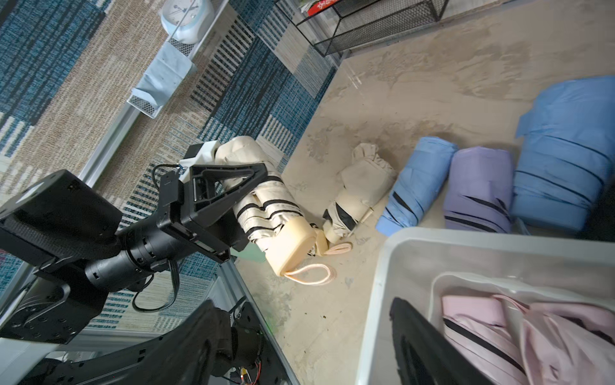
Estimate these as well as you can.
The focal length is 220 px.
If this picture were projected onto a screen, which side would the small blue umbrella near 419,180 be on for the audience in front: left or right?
right
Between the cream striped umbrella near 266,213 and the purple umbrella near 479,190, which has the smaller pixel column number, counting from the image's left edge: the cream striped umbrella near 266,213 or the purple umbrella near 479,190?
the cream striped umbrella
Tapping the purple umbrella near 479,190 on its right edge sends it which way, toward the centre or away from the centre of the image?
toward the centre
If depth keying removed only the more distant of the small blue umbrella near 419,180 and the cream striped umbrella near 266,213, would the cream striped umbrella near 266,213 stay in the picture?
yes
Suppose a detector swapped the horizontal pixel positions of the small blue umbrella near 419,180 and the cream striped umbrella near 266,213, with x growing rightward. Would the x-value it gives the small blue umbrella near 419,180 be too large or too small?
too small
